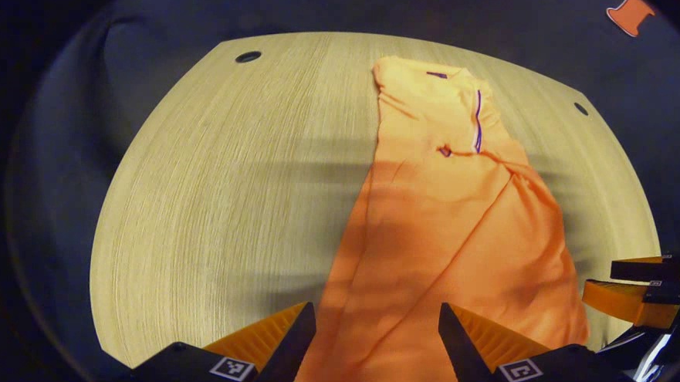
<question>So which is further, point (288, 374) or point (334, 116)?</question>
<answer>Point (334, 116)</answer>
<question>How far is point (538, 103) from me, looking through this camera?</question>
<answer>15.2 inches</answer>
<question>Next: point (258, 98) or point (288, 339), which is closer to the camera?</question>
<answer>Point (288, 339)</answer>
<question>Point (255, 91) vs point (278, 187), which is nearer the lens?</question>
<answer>Point (278, 187)</answer>
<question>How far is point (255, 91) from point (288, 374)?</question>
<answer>16.9 inches</answer>
